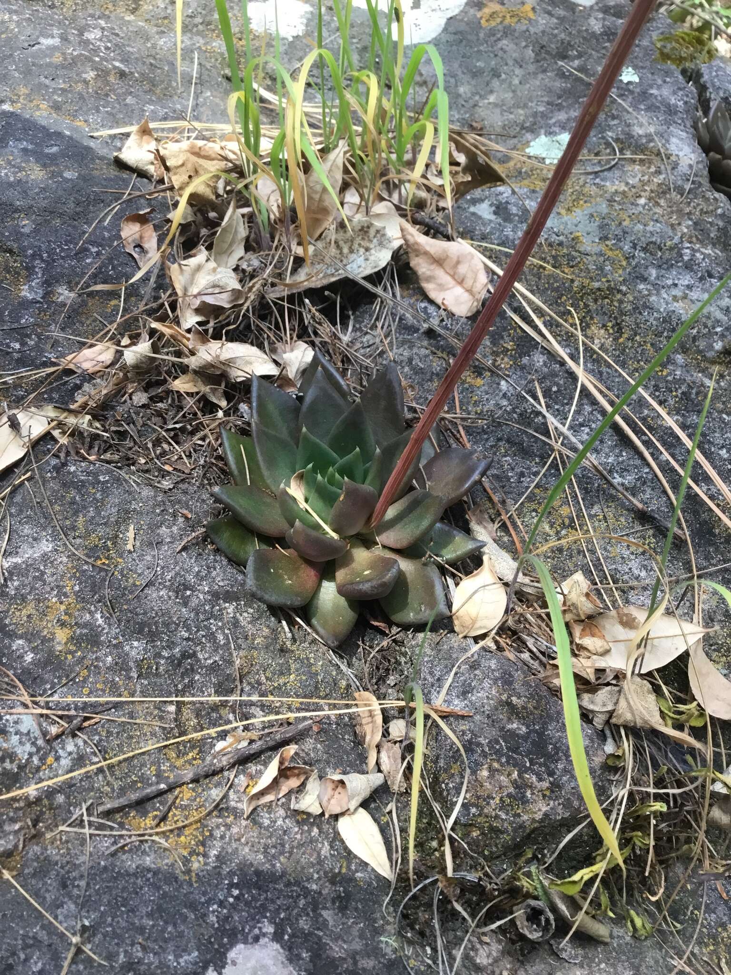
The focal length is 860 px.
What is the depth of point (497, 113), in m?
0.538
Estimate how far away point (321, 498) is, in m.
0.368
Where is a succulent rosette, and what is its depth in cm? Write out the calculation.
Position in the image: (338, 500)
Edge pixels: (253, 377), (429, 617)
Apparent size = sqrt((429 - 253)^2 + (617 - 377)^2) = 298 px
Physical size ≈ 12.7 cm
Distance from the camera = focal length * physical size / apparent size = 860 * 12.7 / 298 = 36.7 cm
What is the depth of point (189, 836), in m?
0.296
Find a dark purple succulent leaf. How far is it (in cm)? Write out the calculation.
Position in the image: (444, 544)
Edge pixels: (403, 549), (483, 542)
Apparent size = sqrt((483 - 403)^2 + (549 - 542)^2) = 80 px
Physical size ≈ 3.5 cm
Distance from the camera = focal length * physical size / apparent size = 860 * 3.5 / 80 = 37.6 cm
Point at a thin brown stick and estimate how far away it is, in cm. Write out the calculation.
Position in the image: (208, 767)
Edge pixels: (98, 812), (313, 722)
Apparent size = sqrt((313 - 98)^2 + (812 - 722)^2) = 233 px
Physical size ≈ 8.4 cm
Distance from the camera = focal length * physical size / apparent size = 860 * 8.4 / 233 = 31.0 cm
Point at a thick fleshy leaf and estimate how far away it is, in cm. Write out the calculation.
Position in the image: (384, 404)
Edge pixels: (382, 445), (386, 367)
Apparent size = sqrt((386 - 382)^2 + (445 - 367)^2) = 78 px
Physical size ≈ 3.5 cm
Distance from the camera = focal length * physical size / apparent size = 860 * 3.5 / 78 = 38.6 cm
